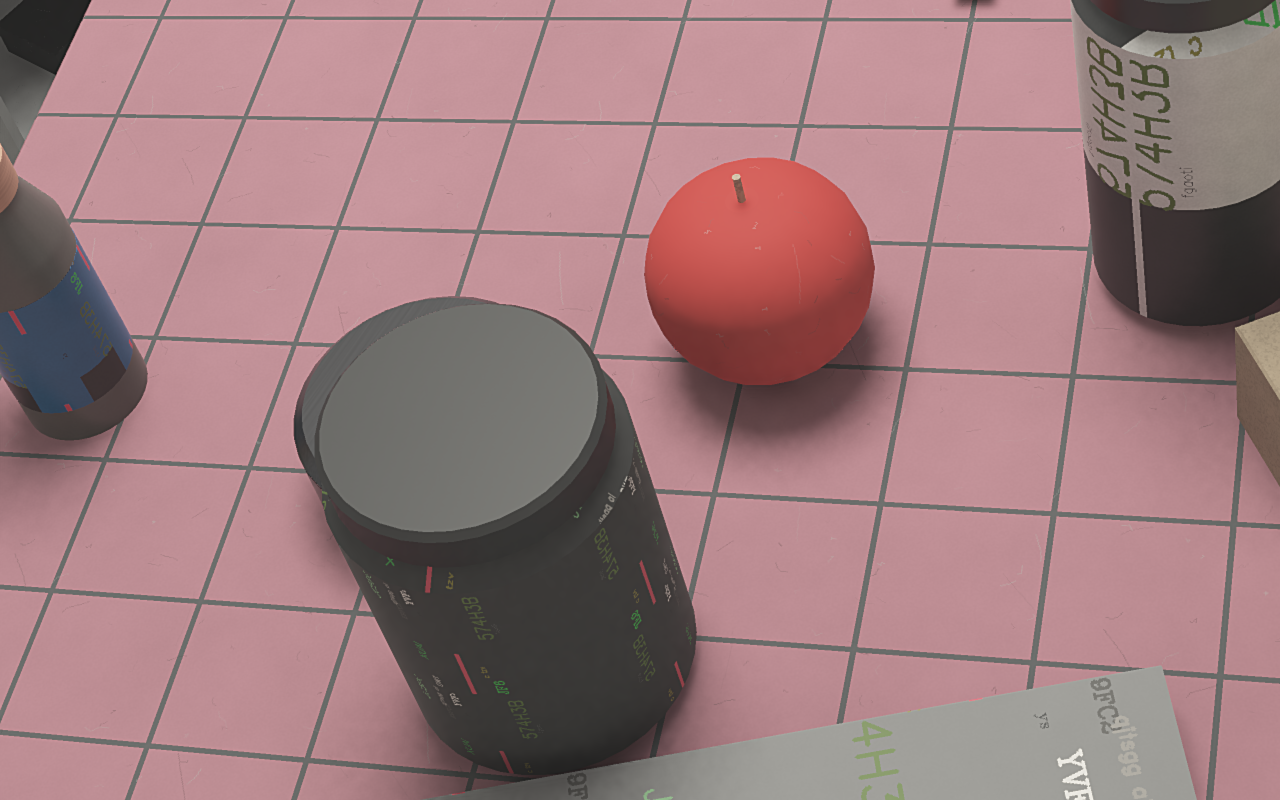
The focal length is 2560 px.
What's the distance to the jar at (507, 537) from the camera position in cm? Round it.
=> Approximately 65 centimetres.
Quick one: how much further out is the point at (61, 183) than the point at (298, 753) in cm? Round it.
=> Approximately 18 centimetres.
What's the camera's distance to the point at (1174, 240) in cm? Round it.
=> Approximately 75 centimetres.
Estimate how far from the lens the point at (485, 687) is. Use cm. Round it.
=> Approximately 69 centimetres.
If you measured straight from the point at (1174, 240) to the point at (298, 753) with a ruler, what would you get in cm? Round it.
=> Approximately 30 centimetres.
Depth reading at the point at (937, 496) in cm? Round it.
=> Approximately 77 centimetres.
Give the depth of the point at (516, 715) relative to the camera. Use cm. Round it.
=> Approximately 70 centimetres.
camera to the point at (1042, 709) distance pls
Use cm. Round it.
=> Approximately 69 centimetres.
